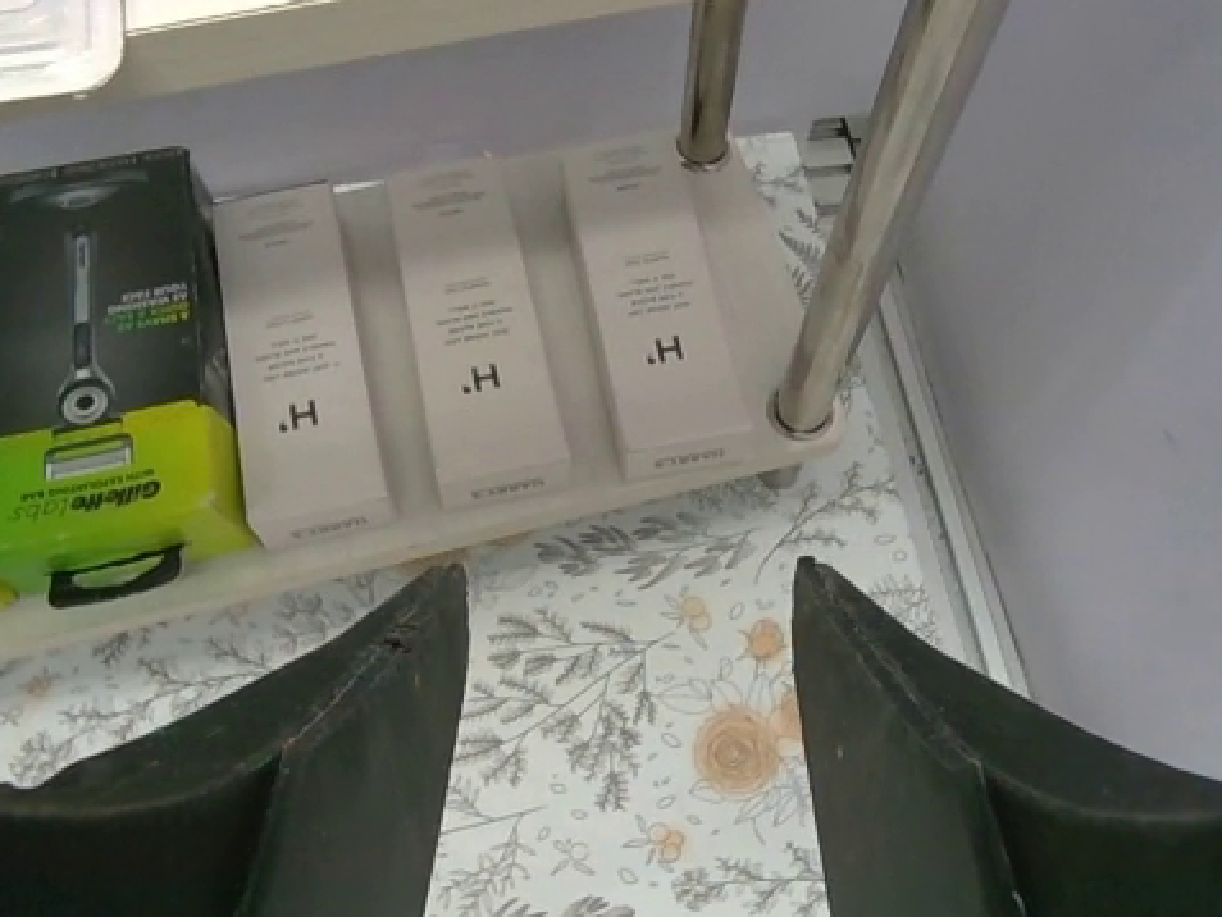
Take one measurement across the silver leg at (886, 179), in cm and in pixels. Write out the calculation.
Physical size ≈ 2.3 cm
Edges: (855, 166), (924, 195)
Size in pixels = √((924 − 855)² + (195 − 166)²) = 75 px
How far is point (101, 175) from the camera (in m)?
0.446
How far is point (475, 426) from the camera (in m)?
0.426
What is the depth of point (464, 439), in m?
0.424
